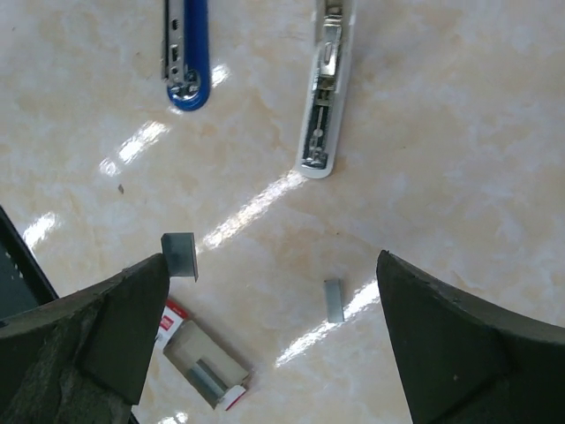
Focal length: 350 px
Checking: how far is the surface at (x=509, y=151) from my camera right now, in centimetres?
Close to 26.0 cm.
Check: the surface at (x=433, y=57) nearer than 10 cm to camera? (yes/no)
no
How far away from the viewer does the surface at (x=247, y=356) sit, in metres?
Its depth is about 0.295 m.
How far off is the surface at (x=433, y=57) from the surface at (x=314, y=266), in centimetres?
It's about 18.9 cm.
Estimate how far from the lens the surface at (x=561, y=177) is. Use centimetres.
It's 25.5 cm away.
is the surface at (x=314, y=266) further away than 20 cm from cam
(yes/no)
yes
